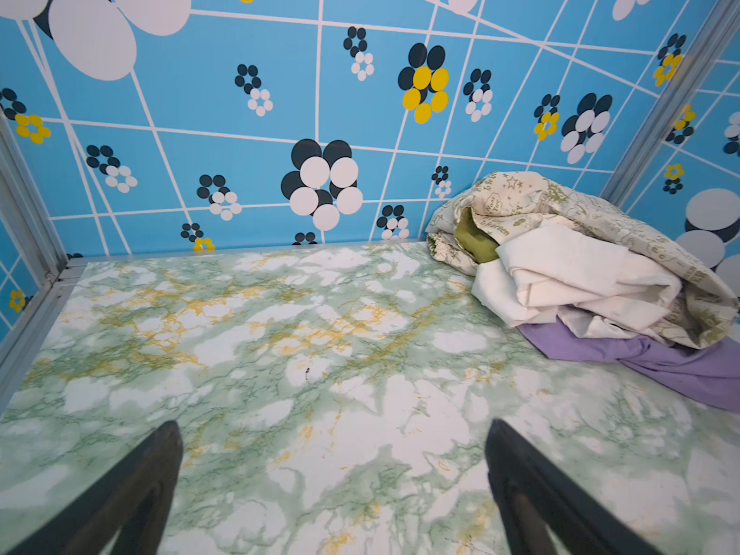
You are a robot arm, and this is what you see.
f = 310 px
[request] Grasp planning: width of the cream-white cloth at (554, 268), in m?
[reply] 0.149 meters
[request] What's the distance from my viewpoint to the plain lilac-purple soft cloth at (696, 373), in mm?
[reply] 414 millimeters
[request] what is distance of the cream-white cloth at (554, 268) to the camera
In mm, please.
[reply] 489 millimeters
